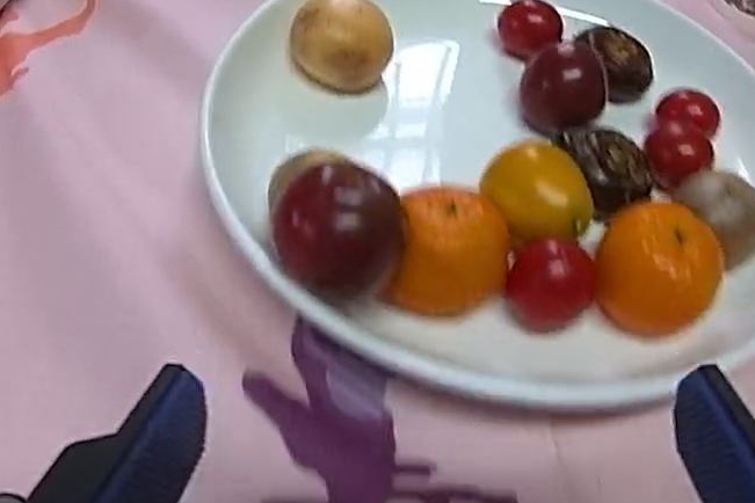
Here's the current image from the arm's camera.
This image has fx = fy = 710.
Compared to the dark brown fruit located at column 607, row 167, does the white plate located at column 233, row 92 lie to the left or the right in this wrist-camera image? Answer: Left.
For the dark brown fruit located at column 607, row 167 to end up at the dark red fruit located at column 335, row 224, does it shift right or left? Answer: Left.
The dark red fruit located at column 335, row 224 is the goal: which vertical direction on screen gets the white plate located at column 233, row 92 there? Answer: Down.
